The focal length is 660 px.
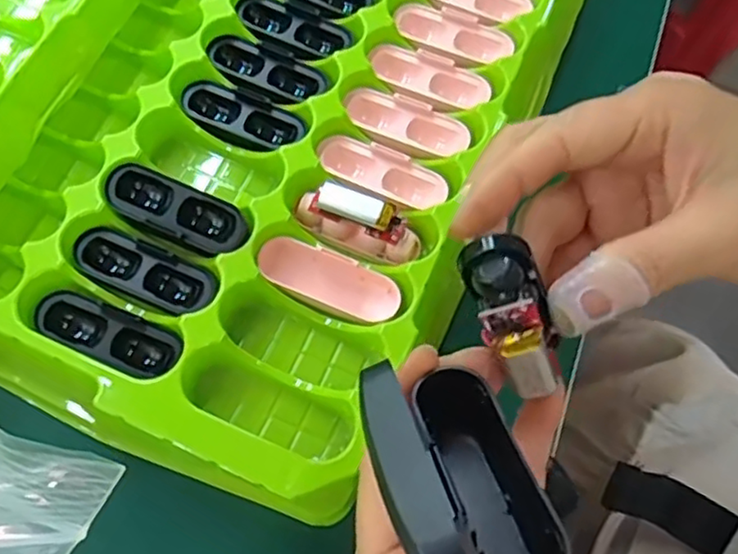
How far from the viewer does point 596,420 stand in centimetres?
42.0

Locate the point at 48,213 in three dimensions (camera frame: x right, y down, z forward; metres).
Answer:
(-0.153, -0.030, 0.305)

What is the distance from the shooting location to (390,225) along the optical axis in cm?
29.6

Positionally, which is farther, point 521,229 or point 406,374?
point 521,229

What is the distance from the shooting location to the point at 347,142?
321 mm

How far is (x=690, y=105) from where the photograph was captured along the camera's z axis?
20.5 centimetres

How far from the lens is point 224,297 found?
27.2cm

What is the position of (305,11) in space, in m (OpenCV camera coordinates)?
(-0.034, -0.141, 0.349)

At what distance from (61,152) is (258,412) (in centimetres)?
16.2

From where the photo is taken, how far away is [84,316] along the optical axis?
0.274m

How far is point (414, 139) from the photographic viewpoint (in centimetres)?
32.7

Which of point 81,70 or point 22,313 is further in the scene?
point 81,70

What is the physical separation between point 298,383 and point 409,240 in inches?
3.21

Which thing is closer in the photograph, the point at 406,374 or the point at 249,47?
the point at 406,374

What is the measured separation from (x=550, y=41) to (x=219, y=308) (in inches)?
8.80

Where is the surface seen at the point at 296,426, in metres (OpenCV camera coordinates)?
(-0.031, 0.063, 0.277)

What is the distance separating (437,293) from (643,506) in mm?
141

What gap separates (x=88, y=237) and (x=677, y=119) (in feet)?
0.770

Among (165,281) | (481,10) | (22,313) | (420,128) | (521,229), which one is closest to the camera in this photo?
(521,229)

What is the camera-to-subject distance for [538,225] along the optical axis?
23.4cm

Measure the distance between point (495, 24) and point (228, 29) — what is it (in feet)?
0.464

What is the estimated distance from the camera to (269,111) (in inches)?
12.82

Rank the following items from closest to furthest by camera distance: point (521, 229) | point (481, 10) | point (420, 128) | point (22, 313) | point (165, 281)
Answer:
1. point (521, 229)
2. point (22, 313)
3. point (165, 281)
4. point (420, 128)
5. point (481, 10)
